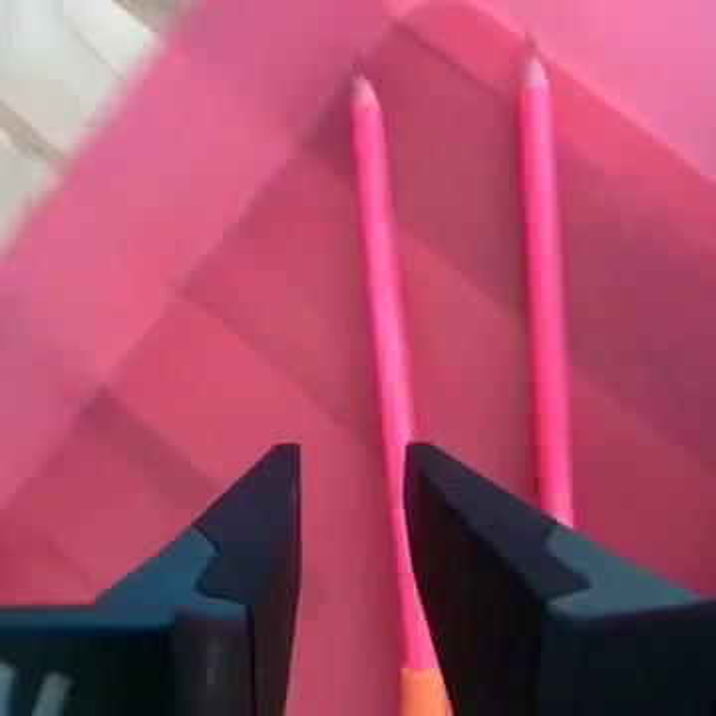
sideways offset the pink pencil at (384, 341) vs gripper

The TCP must translate sideways to align with the pink pencil at (384, 341), by 1.2 cm right.

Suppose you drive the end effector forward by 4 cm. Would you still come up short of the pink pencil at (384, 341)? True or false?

True.

